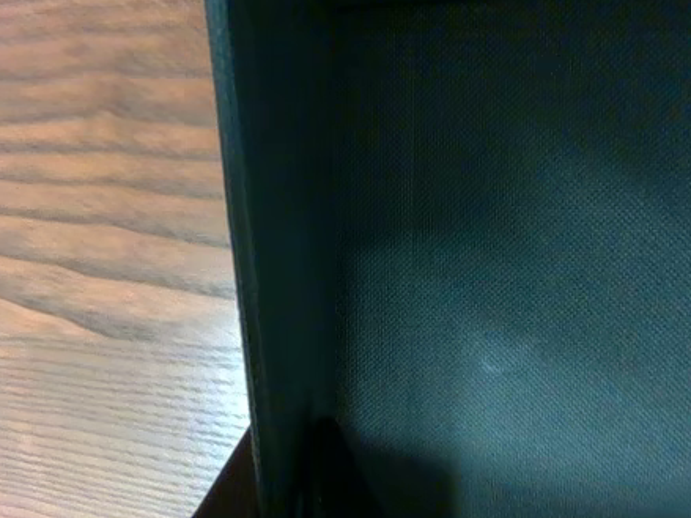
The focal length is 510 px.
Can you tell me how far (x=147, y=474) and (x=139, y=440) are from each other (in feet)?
0.043

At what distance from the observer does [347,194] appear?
0.127 meters

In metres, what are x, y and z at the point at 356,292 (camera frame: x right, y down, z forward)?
(0.002, 0.008, 0.132)

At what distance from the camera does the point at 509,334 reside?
129mm

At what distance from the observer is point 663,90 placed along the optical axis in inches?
4.40

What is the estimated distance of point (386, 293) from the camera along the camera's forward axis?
13.1 cm

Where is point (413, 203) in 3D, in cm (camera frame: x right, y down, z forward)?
(1.6, -1.3, 12.6)

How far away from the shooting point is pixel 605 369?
127 millimetres

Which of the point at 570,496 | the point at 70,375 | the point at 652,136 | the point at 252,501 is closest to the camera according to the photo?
the point at 252,501

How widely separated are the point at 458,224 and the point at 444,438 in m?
0.057

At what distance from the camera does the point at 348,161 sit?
12.5cm

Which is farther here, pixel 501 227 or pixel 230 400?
pixel 230 400

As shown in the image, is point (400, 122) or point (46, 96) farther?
point (46, 96)

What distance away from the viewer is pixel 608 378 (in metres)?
0.127

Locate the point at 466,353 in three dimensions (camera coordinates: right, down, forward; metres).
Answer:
(0.030, 0.024, 0.132)

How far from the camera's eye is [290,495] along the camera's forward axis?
0.074 m

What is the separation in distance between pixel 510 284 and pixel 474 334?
1.5cm

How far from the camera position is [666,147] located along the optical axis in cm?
11.4

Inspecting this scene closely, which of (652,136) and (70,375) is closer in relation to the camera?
(652,136)

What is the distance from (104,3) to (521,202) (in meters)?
0.121

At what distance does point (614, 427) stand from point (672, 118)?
71 millimetres

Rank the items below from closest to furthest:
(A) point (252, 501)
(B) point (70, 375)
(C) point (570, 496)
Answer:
(A) point (252, 501) → (C) point (570, 496) → (B) point (70, 375)
